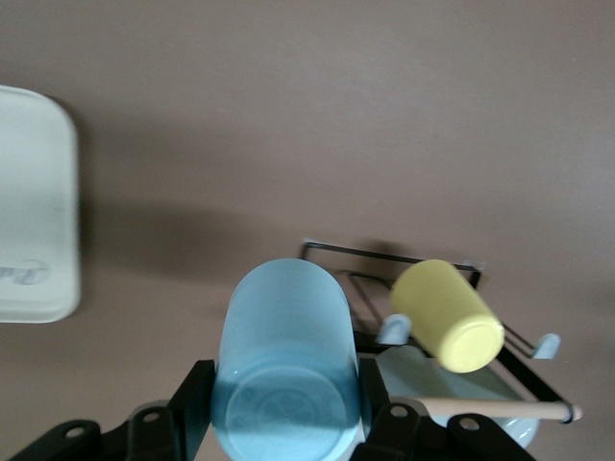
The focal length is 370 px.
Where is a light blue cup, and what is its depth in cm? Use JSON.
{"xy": [286, 402], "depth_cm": 12.8}
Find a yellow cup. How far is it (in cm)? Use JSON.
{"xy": [455, 327], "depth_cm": 29.5}
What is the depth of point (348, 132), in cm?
38.3
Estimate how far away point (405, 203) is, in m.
0.42
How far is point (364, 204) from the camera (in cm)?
41.4
